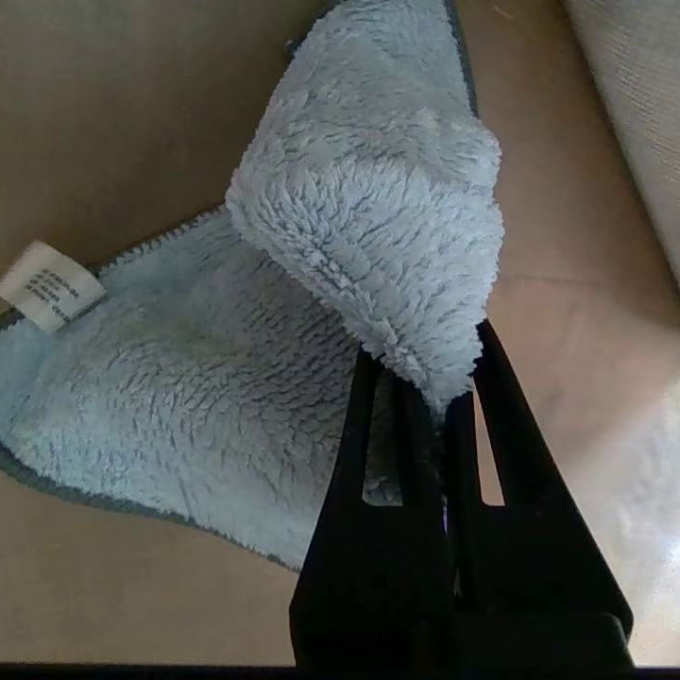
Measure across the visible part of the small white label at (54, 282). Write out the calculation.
Real size: about 2.2 cm
Endpoints: (27, 319), (73, 259)
Size in pixels = sqrt((73 - 27)^2 + (319 - 259)^2) = 76 px
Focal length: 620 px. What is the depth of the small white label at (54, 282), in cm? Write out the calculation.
Distance = focal length * real size / size in pixels = 620 * 2.2 / 76 = 17.9 cm
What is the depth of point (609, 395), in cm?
40.5
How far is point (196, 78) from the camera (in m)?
0.20
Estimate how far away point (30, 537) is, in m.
0.23
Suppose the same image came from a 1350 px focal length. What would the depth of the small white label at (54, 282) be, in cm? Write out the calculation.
Distance = focal length * real size / size in pixels = 1350 * 2.2 / 76 = 39.1 cm
